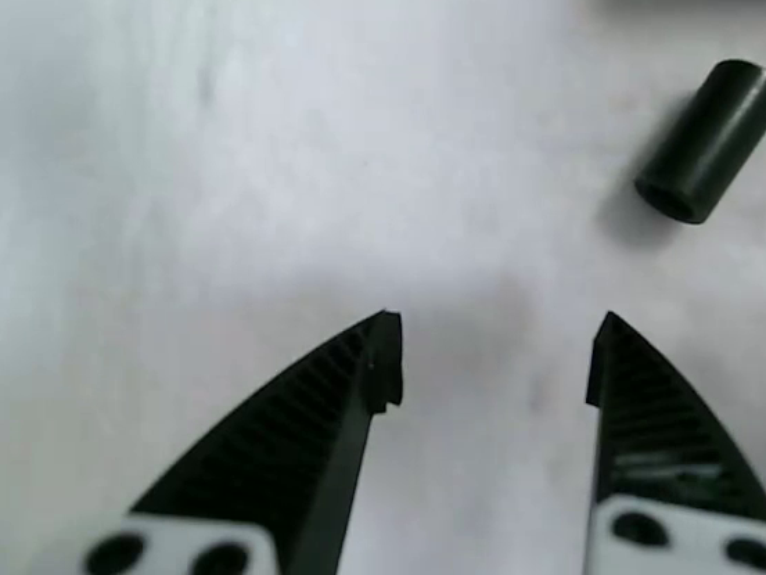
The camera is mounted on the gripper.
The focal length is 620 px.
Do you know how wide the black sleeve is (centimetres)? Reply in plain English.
I'd say 1.7 centimetres.
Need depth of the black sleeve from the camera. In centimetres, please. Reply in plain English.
I'd estimate 13.6 centimetres.
